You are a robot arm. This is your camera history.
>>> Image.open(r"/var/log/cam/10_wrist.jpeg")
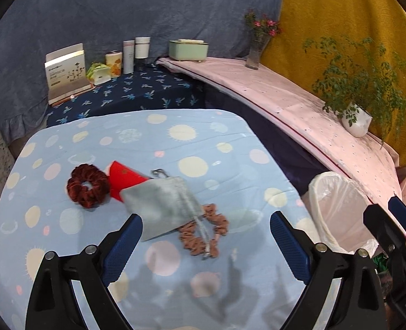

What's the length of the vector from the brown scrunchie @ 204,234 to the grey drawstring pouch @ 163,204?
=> 2.6 inches
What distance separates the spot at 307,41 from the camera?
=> 18.7 inches
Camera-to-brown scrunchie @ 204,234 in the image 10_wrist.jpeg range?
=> 8.1 inches
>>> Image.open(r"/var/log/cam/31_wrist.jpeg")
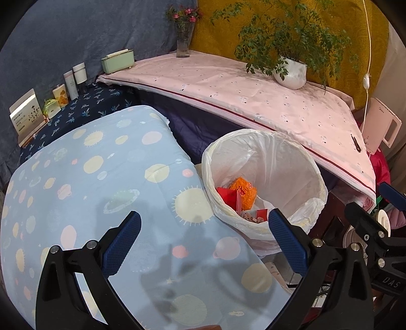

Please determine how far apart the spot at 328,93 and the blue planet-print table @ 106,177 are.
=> 41.7 inches
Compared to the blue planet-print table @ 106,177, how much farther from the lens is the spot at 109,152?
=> 1.9 inches
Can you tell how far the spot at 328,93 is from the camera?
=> 23.7 inches
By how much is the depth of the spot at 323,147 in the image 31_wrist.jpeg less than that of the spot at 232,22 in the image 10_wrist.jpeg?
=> 20.5 inches
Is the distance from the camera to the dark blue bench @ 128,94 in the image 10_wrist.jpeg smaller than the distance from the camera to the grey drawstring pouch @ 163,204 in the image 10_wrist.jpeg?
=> no
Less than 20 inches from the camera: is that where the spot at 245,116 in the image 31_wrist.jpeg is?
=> yes
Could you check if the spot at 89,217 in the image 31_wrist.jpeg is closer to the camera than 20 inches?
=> yes
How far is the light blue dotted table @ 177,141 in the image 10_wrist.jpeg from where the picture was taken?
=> 13.9 inches
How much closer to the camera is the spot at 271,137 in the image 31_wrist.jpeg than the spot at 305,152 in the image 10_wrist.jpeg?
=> 6.8 inches
